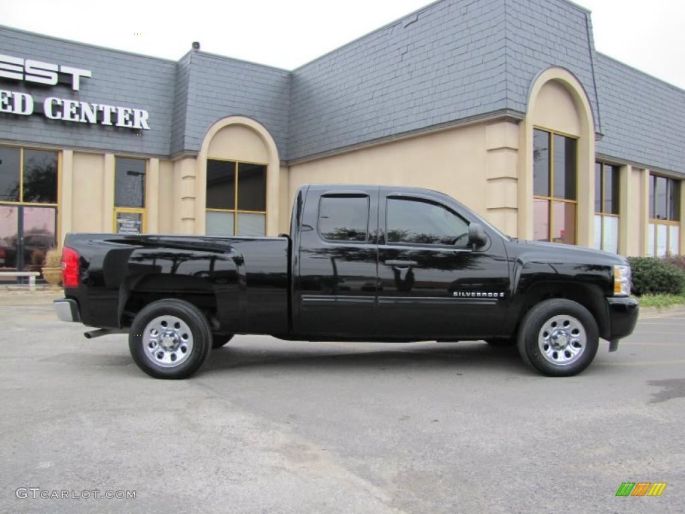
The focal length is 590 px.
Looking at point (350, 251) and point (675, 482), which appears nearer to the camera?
point (675, 482)

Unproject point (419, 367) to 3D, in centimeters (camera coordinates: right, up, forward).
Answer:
(90, -130, 696)

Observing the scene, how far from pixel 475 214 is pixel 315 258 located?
1.84 meters

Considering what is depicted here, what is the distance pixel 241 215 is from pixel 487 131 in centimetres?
911

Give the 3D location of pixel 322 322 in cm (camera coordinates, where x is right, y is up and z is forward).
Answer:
(-21, -70, 629)

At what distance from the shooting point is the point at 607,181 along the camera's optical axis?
18859 millimetres

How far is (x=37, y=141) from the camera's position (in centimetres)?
1673

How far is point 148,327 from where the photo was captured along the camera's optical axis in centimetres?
624

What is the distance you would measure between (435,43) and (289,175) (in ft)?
24.1

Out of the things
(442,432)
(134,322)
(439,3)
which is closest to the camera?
(442,432)

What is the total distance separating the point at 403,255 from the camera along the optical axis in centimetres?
631

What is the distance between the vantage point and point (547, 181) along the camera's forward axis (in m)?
14.8

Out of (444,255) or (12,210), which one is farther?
(12,210)

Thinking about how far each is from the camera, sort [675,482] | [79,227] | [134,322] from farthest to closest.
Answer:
[79,227] > [134,322] > [675,482]

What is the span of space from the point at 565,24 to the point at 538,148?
131 inches

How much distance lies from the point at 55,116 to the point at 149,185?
10.7 feet

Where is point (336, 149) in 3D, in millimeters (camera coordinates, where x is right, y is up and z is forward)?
(-191, 3233, 17781)

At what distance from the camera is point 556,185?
15109 mm

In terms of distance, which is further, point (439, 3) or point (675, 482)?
point (439, 3)

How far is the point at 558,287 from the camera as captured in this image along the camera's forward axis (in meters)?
6.57

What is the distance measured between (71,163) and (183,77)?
429 centimetres

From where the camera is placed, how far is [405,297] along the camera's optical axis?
627cm

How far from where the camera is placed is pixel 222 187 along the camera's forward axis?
1906 cm
